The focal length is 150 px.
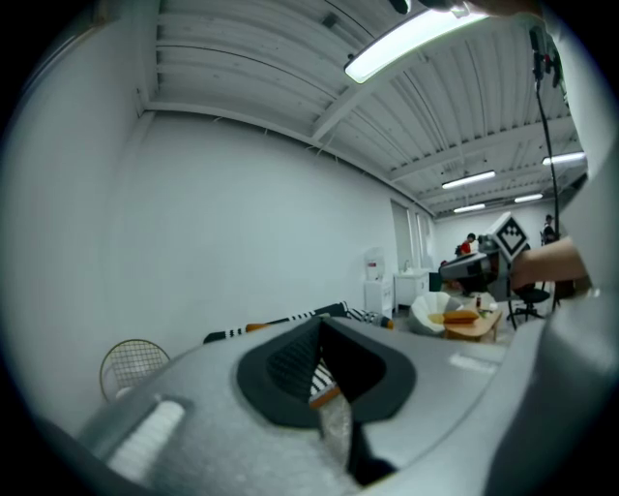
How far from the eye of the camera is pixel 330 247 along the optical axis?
2.216 m

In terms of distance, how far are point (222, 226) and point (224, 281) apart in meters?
0.586

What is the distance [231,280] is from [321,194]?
5.721 ft

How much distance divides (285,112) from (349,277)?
267.6cm

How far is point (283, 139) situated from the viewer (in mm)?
1900

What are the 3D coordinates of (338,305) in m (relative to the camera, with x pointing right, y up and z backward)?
(0.361, -0.898, -2.142)

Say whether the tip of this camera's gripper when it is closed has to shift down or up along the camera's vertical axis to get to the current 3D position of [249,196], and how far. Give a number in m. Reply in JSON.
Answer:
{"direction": "up", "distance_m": 0.658}

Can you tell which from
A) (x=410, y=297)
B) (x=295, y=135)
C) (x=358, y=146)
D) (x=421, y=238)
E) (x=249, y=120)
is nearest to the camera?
(x=249, y=120)

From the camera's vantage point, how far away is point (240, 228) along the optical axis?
4.951ft

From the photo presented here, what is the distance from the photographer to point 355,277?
97.26 inches

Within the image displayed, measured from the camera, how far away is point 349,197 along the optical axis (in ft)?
8.507

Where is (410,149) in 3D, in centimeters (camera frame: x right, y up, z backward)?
(189.5, 193.1, -225.8)

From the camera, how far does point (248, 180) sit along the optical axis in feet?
5.206

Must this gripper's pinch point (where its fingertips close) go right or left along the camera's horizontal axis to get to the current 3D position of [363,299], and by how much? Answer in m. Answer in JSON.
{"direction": "right", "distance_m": 0.895}

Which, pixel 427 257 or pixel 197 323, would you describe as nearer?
pixel 197 323

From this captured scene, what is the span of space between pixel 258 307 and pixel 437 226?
26.926 feet

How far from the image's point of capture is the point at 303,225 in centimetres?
197.9

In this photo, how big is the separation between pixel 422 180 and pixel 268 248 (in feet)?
14.746

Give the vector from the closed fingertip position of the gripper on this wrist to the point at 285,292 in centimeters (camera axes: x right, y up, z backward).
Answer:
(-36.5, -50.4, -164.2)

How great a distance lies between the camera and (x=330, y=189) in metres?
2.333

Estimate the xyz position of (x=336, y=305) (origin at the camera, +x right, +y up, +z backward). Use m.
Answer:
(0.329, -0.892, -2.128)

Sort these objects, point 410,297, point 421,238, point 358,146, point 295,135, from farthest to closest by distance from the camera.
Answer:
point 421,238 → point 410,297 → point 358,146 → point 295,135

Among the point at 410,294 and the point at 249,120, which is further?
the point at 410,294

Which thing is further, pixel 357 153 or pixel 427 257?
pixel 427 257

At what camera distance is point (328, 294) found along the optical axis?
6.929ft

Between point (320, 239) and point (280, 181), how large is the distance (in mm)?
985

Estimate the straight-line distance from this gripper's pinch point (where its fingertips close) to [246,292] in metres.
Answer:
1.630
